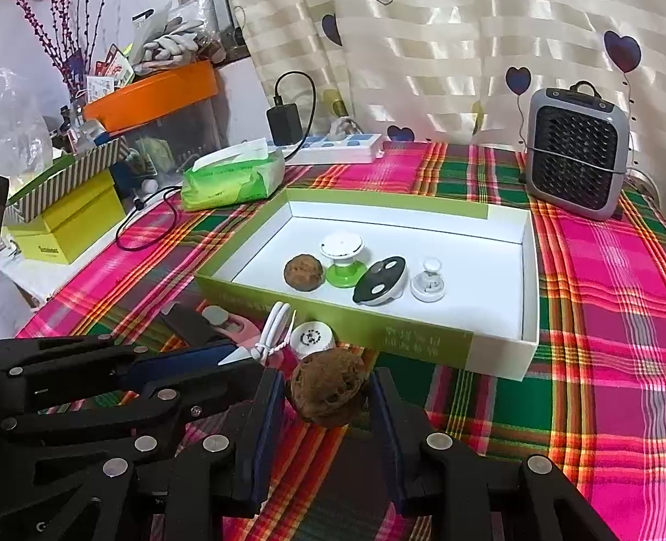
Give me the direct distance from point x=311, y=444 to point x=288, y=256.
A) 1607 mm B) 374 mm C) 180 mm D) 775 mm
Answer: C
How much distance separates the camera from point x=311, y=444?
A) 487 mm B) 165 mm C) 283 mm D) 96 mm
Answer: B
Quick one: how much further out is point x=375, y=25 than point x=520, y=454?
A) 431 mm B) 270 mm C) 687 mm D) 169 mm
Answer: B
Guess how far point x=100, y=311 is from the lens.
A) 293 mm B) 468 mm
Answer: A
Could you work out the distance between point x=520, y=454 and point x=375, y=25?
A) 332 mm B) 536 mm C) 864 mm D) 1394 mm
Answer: B
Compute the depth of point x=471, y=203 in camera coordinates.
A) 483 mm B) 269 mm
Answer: B
